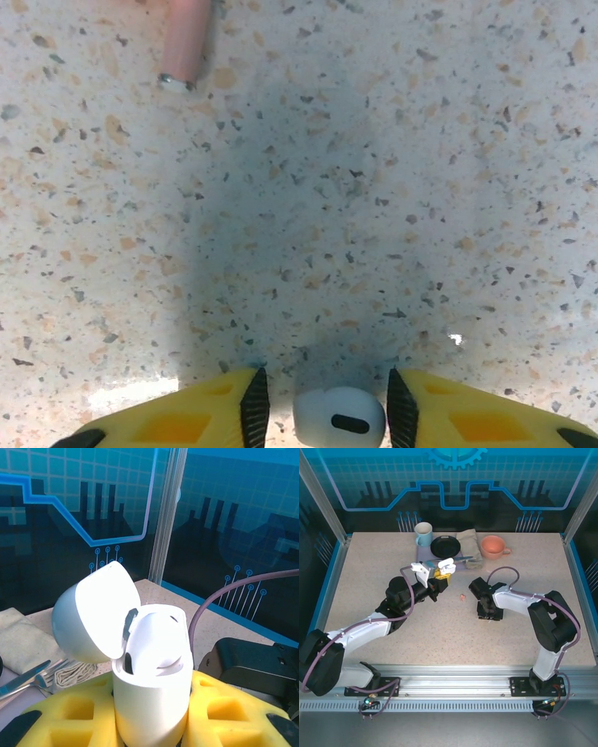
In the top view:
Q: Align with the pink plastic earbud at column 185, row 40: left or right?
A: Left
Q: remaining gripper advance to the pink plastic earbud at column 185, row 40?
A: 1.0 centimetres
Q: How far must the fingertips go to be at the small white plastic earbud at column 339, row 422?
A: 1.0 centimetres
